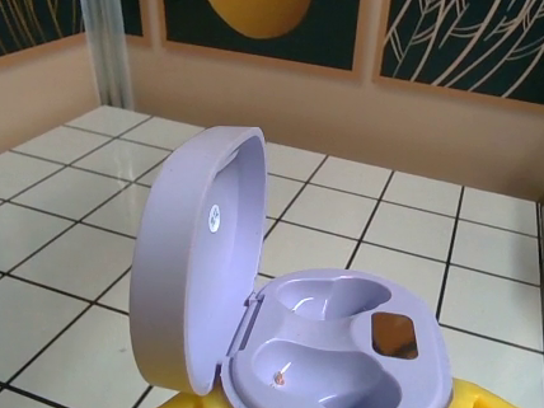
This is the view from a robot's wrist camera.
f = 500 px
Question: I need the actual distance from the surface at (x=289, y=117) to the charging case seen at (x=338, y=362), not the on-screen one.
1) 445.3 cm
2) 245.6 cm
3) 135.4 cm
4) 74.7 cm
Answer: 4)

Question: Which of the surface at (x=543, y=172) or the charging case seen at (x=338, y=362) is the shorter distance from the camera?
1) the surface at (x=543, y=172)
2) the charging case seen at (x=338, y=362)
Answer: 2)

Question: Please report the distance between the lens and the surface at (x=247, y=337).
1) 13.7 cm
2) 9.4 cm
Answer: 2)

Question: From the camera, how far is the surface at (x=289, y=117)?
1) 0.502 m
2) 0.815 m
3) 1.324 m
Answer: 2)

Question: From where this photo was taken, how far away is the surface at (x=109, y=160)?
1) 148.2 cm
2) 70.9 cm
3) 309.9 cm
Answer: 2)

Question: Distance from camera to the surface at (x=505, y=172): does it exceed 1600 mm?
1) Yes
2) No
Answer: 2)

